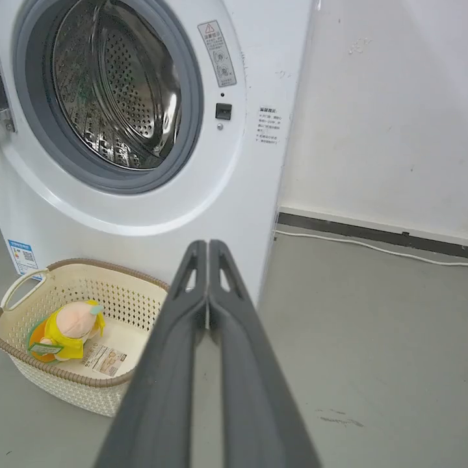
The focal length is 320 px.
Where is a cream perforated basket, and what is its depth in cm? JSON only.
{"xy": [78, 280], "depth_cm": 69.5}
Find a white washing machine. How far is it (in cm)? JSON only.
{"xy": [116, 99], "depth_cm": 83.0}
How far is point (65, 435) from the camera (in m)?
0.532
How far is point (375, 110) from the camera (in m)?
0.852
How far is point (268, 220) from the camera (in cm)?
50.2
